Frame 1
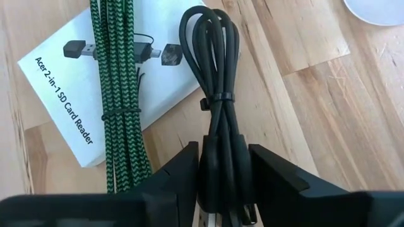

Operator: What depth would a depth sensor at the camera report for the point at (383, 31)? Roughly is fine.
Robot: The point at (383, 31) sits about 12 cm away.
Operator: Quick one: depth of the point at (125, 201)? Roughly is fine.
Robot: It's about 3 cm away.
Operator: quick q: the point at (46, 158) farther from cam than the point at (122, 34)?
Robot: Yes.
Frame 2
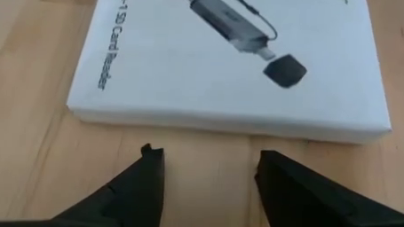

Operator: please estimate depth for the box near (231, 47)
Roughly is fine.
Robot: The camera is 11 cm from the box near (231, 47).
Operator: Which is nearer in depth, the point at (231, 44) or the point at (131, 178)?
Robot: The nearer one is the point at (131, 178).
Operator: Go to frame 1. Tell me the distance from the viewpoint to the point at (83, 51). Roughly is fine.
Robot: Maybe 12 cm.
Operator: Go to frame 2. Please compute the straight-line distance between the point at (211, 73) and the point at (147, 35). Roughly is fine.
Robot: About 3 cm.
